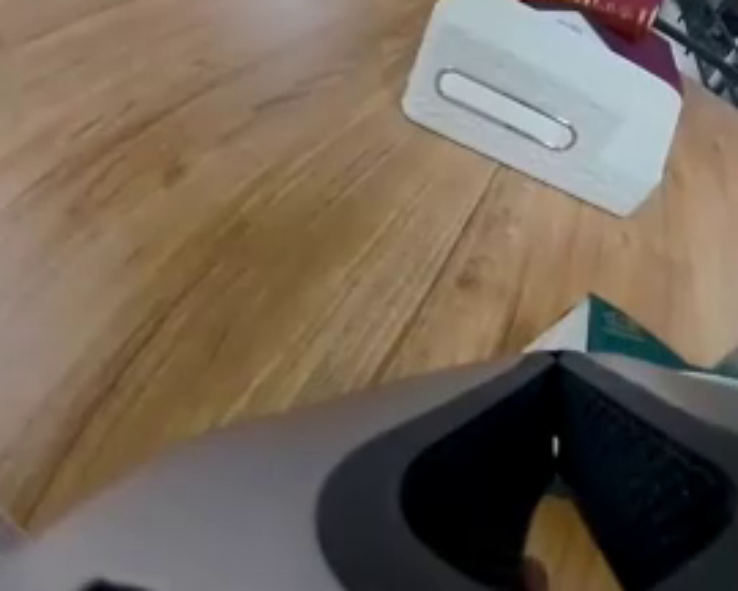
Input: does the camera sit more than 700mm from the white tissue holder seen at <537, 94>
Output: No
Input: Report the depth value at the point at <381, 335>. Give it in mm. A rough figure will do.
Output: 259
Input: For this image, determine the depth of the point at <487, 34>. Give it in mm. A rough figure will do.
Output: 261
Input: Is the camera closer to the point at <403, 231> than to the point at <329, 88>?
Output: Yes
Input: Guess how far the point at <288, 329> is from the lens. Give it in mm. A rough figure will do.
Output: 253
